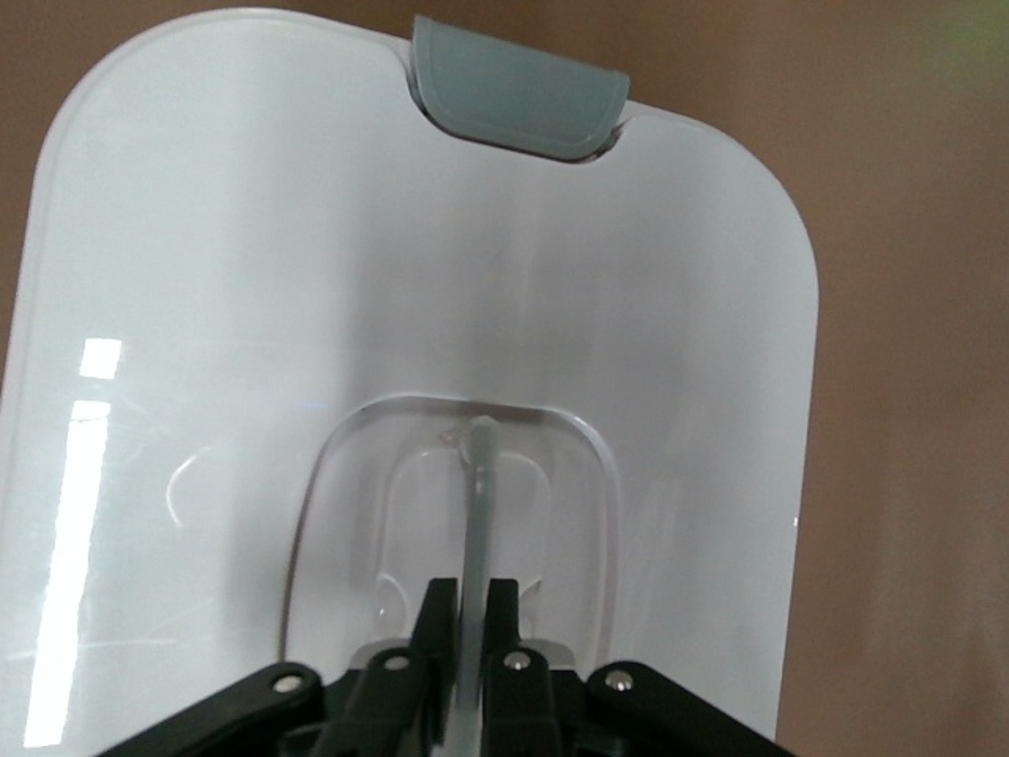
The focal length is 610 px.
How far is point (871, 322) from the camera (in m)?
0.402
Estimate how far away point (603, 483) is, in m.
0.219
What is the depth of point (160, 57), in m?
0.167
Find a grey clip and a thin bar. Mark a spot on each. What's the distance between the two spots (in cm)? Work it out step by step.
Grey clip: at (519, 103), depth ≈ 19.6 cm
Thin bar: at (470, 607), depth ≈ 14.8 cm
Gap across the image ≈ 14.5 cm
Depth gap = 19.6 − 14.8 = 4.8 cm
Straight-line distance = √(gap across the image² + depth gap²) = √(14.5² + 4.8²) = 15.3 cm
